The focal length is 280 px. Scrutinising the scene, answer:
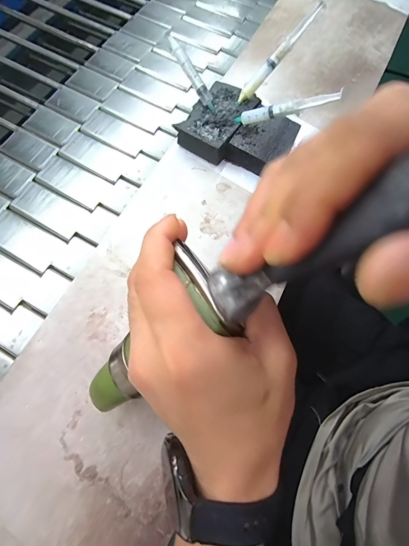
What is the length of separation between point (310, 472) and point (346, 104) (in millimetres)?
591

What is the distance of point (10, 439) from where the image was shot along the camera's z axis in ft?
0.963

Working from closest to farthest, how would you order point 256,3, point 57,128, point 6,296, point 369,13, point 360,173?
point 360,173 < point 6,296 < point 57,128 < point 369,13 < point 256,3

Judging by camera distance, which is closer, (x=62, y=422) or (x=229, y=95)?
(x=62, y=422)

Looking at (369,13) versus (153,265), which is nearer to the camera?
(153,265)

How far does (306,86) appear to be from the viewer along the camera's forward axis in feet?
1.637

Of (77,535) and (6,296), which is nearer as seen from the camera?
(77,535)

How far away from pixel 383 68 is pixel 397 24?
14.0 centimetres

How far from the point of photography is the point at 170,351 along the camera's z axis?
4.77 inches

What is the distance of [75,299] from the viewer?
34.8cm

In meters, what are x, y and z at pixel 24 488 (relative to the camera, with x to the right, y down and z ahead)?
(-0.186, 0.222, 0.282)

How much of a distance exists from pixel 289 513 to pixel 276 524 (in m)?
0.024

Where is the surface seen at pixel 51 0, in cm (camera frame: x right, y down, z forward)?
(-36.0, -64.0, 64.1)

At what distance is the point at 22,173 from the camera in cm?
47.2

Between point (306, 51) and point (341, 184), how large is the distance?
59.7 cm

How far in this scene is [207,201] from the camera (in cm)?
40.5

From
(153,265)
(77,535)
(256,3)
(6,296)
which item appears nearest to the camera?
(153,265)

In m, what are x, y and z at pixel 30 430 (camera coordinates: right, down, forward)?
(-0.189, 0.171, 0.298)

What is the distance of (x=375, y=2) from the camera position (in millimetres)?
588

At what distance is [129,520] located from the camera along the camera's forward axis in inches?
10.88

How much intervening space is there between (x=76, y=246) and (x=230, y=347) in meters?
0.381

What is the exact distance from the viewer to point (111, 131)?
511mm
